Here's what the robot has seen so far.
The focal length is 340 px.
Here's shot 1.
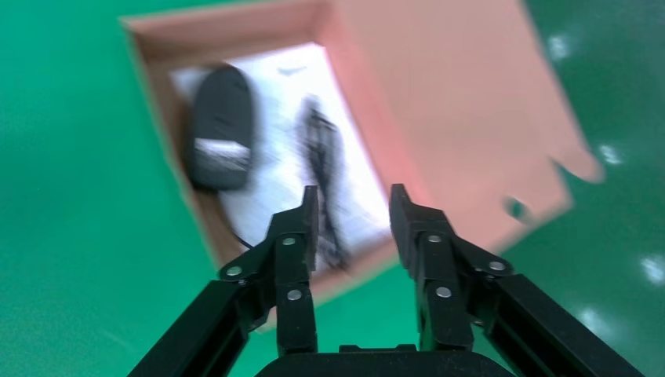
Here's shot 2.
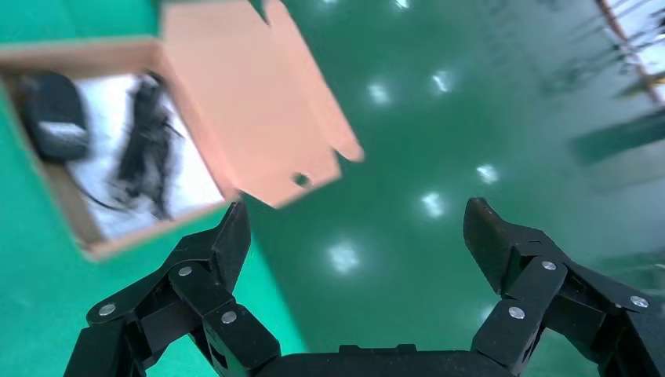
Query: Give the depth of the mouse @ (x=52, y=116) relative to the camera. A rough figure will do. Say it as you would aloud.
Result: thirty-nine centimetres
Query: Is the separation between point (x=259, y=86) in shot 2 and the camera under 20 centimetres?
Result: no
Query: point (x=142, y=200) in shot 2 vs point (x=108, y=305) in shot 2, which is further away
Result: point (x=142, y=200) in shot 2
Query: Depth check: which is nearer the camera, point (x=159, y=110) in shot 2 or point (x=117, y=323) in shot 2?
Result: point (x=117, y=323) in shot 2
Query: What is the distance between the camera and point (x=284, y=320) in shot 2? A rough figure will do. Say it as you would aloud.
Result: fifty centimetres
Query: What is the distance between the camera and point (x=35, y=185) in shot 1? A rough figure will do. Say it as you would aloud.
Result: twenty-five centimetres
